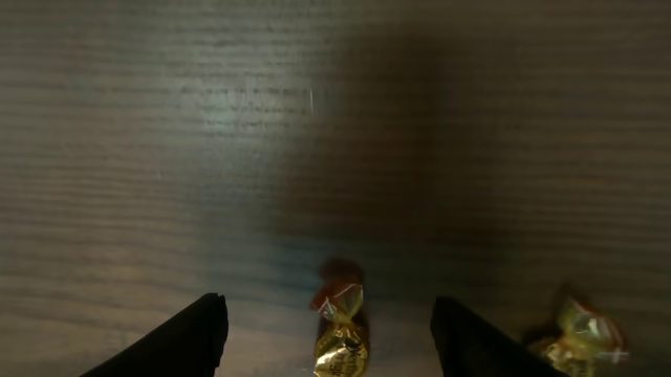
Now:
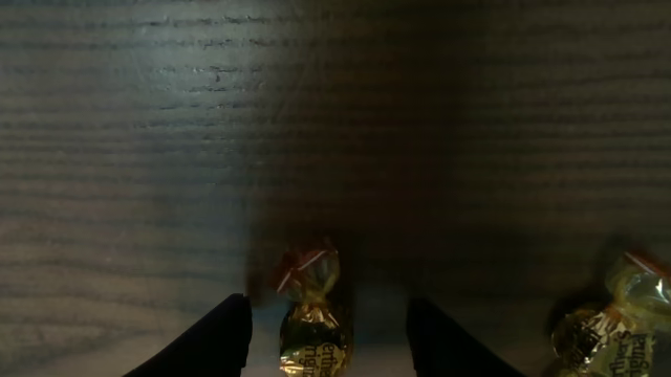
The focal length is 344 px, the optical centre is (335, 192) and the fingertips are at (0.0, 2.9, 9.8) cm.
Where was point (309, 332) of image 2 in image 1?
[339, 345]
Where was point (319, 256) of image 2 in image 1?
[349, 287]
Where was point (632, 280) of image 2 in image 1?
[575, 319]
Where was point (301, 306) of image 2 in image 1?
[333, 325]
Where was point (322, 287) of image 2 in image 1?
[349, 311]
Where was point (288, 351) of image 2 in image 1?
[322, 359]
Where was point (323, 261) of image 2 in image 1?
[352, 291]
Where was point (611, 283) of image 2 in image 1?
[560, 321]
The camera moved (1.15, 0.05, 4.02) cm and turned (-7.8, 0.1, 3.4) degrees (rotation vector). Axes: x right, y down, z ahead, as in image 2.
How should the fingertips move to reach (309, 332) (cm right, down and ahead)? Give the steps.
Match in image 1: (339, 345)
Lens distortion: small
With the camera's turn undone = (339, 345) rotated by (7.8, -0.1, -3.4) degrees = (345, 291)
Parallax in y = 291 − 332 = -41 px
Pixels from centre = 291 − 192 = 99 px
Depth = (focal length × move down − pixels from centre × move ahead) ÷ parallax = (344 × 0.05 − 99 × 4.02) ÷ (-41) = (17.2 − 397.98) ÷ (-41) = -380.78 ÷ (-41) = 9.3 cm
Right of the camera = (x − centre x) × depth ÷ focal length = (309 − 335) × 9.3 ÷ 344 = -0.7 cm
Down from the camera = (y − centre y) × depth ÷ focal length = (332 − 192) × 9.3 ÷ 344 = 3.8 cm
Offset = (right, down, depth) − fingertips = (-0.7, 3.8, 9.3) − (0.0, 2.9, 9.8) = (-0.7, 0.9, -0.5) cm
Would closing now pinch that exact spot? yes
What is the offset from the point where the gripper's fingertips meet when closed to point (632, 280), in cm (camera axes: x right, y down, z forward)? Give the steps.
Match in image 1: (575, 319)
Lens distortion: small
With the camera's turn undone = (575, 319) rotated by (7.8, -0.1, -3.4) degrees = (571, 254)
Parallax in x = 571 − 632 = -61 px
Pixels from centre = 571 − 335 = 236 px
Depth = (focal length × move right − pixels from centre × move ahead) ÷ parallax = (344 × 1.15 − 236 × 4.02) ÷ (-61) = (395.6 − 948.72) ÷ (-61) = -553.12 ÷ (-61) = 9.1 cm
Right of the camera = (x − centre x) × depth ÷ focal length = (632 − 335) × 9.1 ÷ 344 = 7.9 cm
Down from the camera = (y − centre y) × depth ÷ focal length = (280 − 192) × 9.1 ÷ 344 = 2.3 cm
Offset = (right, down, depth) − fingertips = (7.9, 2.3, 9.1) − (0.0, 2.9, 9.8) = (7.9, -0.6, -0.7) cm
Would closing now pinch that exact spot? no
